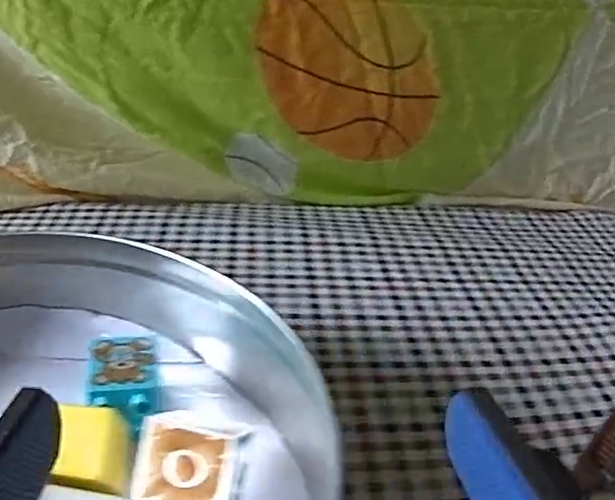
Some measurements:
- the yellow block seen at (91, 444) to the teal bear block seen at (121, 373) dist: 4.0 centimetres
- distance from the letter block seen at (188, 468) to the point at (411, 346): 17.8 centimetres
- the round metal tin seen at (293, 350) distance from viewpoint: 19.6 centimetres
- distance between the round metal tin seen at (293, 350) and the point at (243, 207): 29.6 centimetres
